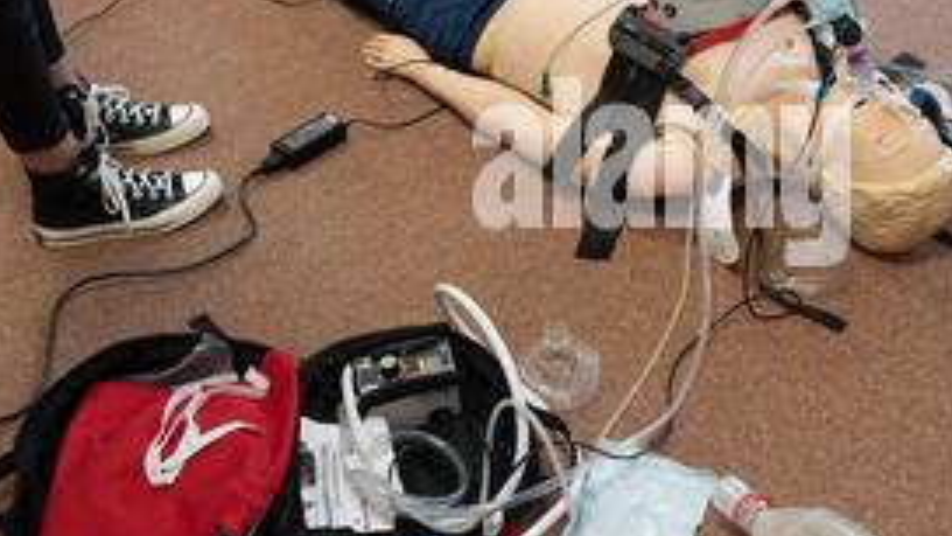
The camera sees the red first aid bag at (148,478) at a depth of 6.3 feet.
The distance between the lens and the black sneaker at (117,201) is 7.6 feet.
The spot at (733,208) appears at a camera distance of 7.8 feet.
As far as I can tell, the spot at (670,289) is 7.6 feet from the camera.
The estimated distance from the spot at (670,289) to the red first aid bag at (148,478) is 2.4 feet.
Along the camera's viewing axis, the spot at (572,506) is 6.5 feet out.
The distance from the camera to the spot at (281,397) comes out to 6.6 feet.
